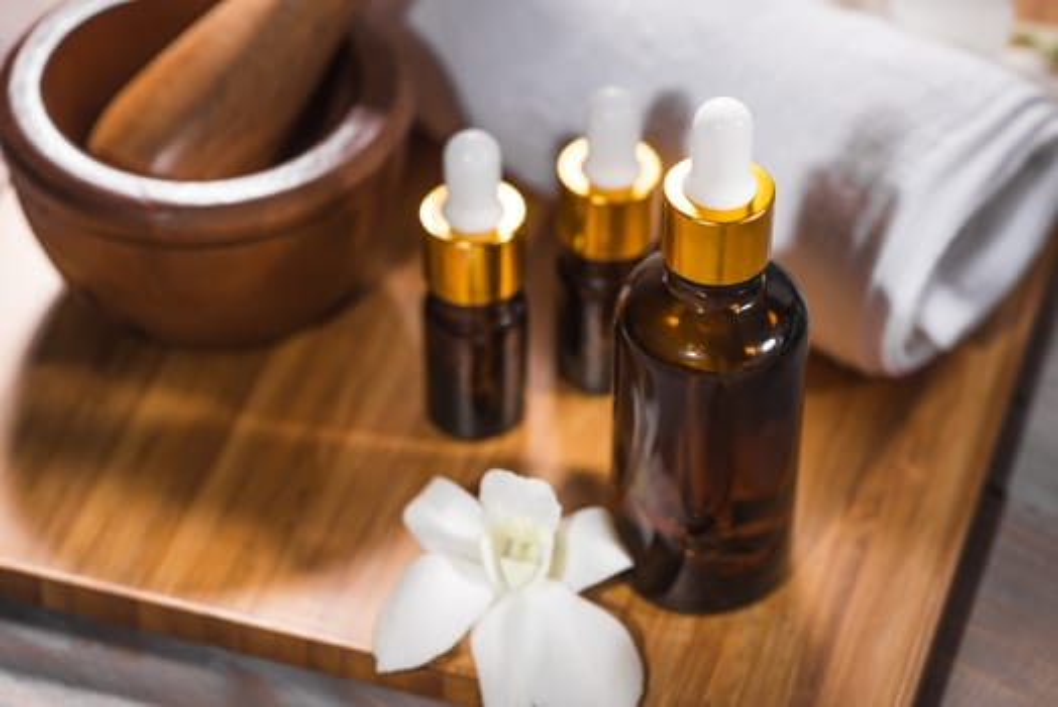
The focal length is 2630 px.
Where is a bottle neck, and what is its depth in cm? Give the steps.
Pixel: (715, 291)
Edges: (665, 285), (764, 293)
Span in pixels = sqrt((764 - 665)^2 + (293 - 285)^2) = 99 px
Real span: about 1.9 cm
Depth = focal length * real span / span in pixels = 2630 * 1.9 / 99 = 50.5 cm
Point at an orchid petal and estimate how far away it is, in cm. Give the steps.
Pixel: (427, 613)
Edges: (376, 669), (465, 574)
Span in pixels = sqrt((465 - 376)^2 + (669 - 574)^2) = 130 px
Real span: about 2.7 cm
Depth = focal length * real span / span in pixels = 2630 * 2.7 / 130 = 54.6 cm
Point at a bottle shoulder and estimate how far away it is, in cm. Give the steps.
Pixel: (711, 320)
Edges: (618, 312), (806, 328)
Span in pixels = sqrt((806 - 618)^2 + (328 - 312)^2) = 189 px
Real span: about 3.7 cm
Depth = focal length * real span / span in pixels = 2630 * 3.7 / 189 = 51.5 cm
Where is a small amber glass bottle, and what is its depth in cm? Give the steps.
Pixel: (711, 390)
Edges: (703, 609), (719, 99)
Span in pixels = sqrt((719 - 703)^2 + (609 - 99)^2) = 510 px
Real span: about 10.1 cm
Depth = focal length * real span / span in pixels = 2630 * 10.1 / 510 = 52.1 cm
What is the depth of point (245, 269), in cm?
57.0
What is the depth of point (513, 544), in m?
0.554
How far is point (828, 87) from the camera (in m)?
0.585
